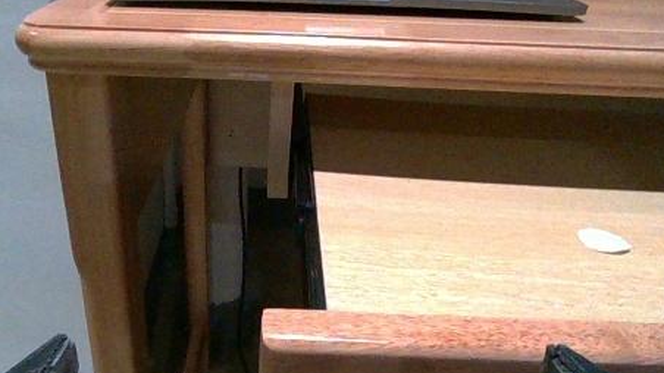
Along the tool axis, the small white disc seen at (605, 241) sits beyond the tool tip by 18 cm.
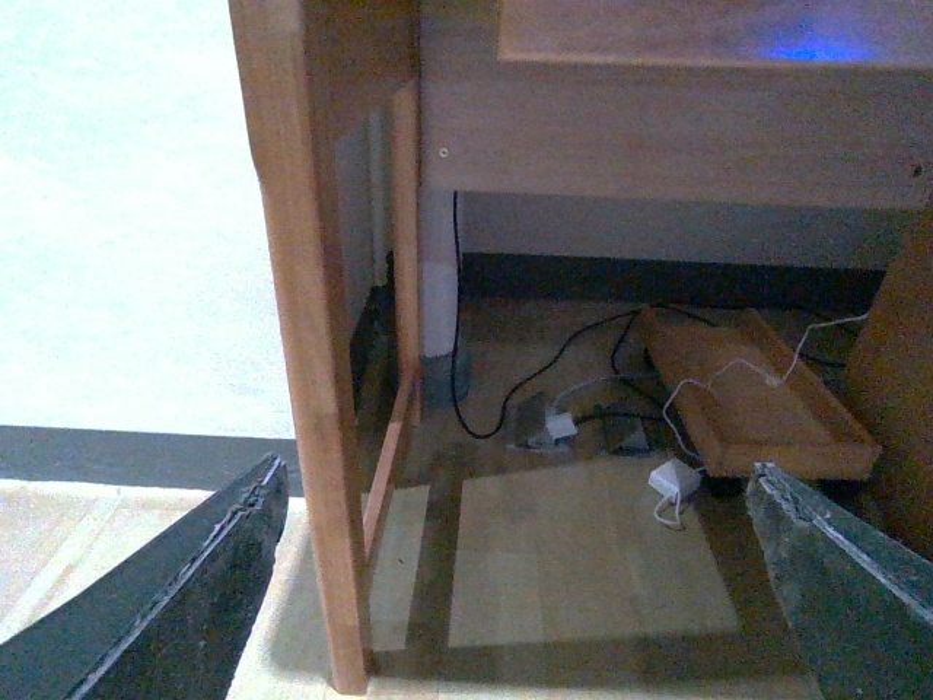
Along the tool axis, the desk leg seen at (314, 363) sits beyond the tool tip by 27 cm.
